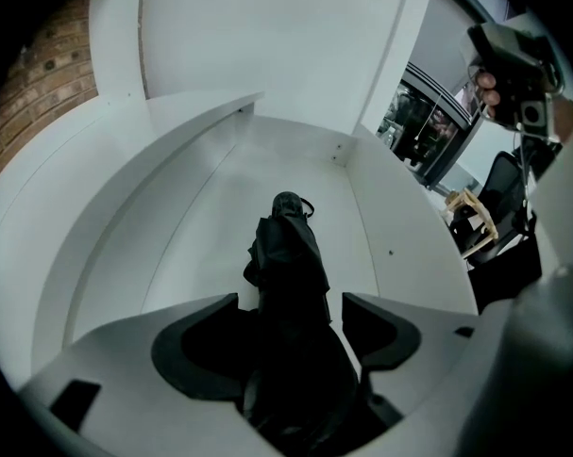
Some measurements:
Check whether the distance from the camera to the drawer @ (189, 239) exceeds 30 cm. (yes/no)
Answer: no
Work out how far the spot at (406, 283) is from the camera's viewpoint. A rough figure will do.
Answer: 12 cm
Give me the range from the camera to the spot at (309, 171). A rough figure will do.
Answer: 29 cm
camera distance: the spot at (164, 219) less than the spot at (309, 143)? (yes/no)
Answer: yes
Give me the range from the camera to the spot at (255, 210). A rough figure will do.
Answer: 21 cm
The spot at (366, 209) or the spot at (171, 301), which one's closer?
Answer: the spot at (171, 301)
